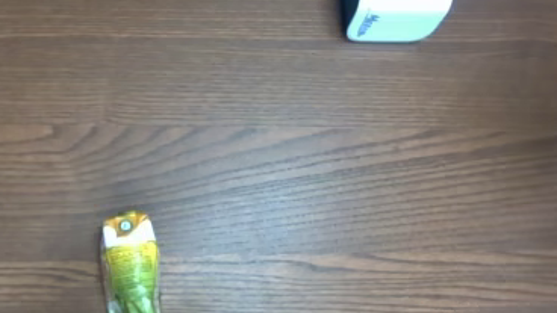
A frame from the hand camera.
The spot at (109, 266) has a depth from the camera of 14.2 in.
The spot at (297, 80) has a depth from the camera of 19.5 in.
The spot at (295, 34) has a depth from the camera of 20.0 in.
